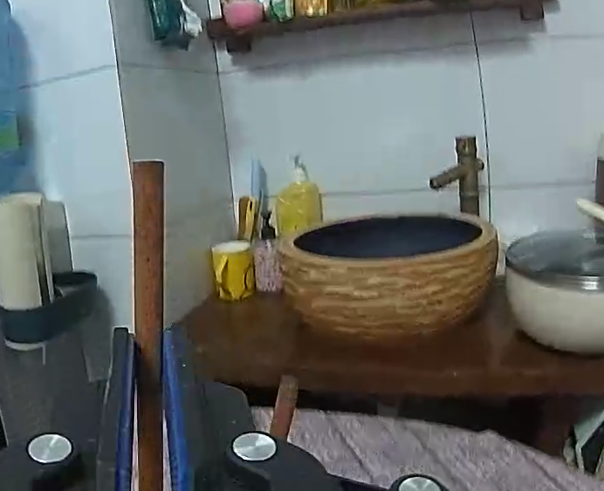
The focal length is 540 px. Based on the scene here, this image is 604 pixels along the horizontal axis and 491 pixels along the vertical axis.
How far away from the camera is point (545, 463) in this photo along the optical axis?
19.18 inches

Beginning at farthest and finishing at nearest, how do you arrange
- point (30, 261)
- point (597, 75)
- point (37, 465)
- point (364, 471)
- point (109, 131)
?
1. point (597, 75)
2. point (109, 131)
3. point (30, 261)
4. point (364, 471)
5. point (37, 465)

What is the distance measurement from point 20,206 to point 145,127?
28.8 cm

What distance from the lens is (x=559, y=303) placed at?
0.665 m

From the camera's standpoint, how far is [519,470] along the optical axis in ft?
1.592

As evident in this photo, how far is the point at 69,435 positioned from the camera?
0.078 metres

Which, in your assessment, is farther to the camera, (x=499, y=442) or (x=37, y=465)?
(x=499, y=442)

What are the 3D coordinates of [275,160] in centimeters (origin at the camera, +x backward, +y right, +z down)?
(-119.7, -5.8, -18.8)

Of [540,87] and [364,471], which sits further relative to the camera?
[540,87]

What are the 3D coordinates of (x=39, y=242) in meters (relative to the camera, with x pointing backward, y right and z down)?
(-0.724, -0.383, -0.002)

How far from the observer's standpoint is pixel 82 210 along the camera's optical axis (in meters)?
0.899

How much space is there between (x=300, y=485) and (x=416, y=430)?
55.3cm

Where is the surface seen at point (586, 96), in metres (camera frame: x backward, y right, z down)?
(-0.983, 0.618, -0.283)

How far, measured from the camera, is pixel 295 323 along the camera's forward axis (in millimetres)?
942

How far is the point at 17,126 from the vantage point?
84.9 cm

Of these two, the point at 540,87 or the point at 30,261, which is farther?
the point at 540,87

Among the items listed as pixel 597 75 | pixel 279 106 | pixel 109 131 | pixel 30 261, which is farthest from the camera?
pixel 279 106

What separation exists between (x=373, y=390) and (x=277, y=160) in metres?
0.617

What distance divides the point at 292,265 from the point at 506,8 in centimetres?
66.7

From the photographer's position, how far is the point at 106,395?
0.297ft

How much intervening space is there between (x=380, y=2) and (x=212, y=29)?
38.0 cm

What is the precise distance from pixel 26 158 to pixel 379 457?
0.793 meters

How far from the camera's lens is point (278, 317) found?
38.42 inches
